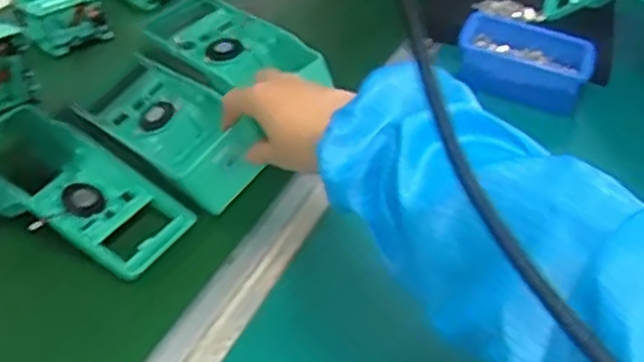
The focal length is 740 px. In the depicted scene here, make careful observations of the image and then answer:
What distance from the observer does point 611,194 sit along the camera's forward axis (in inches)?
13.66

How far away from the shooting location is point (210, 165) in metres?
0.614

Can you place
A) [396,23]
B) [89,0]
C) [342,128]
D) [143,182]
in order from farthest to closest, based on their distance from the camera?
[396,23], [89,0], [143,182], [342,128]

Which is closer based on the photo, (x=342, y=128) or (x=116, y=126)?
(x=342, y=128)

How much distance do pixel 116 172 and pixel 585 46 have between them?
21.63 inches

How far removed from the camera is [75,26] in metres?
0.815

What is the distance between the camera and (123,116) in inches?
26.70

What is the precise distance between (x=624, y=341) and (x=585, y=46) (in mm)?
649

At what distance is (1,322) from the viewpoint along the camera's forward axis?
21.44 inches

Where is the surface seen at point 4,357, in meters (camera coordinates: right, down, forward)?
(-0.222, 0.125, 0.538)

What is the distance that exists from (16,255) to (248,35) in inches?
11.14

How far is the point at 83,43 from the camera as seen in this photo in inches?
32.09

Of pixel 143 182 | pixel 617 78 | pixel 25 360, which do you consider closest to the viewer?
pixel 25 360

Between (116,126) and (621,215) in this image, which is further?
(116,126)

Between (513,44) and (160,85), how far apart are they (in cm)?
42.6

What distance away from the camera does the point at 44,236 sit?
57.8 cm

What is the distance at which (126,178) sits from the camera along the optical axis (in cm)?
63.2

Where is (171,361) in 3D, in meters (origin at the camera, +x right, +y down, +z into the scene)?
(-0.102, 0.124, 0.510)

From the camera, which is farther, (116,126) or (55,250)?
(116,126)

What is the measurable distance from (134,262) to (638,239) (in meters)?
0.376

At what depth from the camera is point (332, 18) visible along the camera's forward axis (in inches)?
45.51

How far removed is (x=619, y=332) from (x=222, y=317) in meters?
0.322

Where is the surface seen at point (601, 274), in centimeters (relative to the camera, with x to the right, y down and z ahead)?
(11.9, 4.0, 30.3)
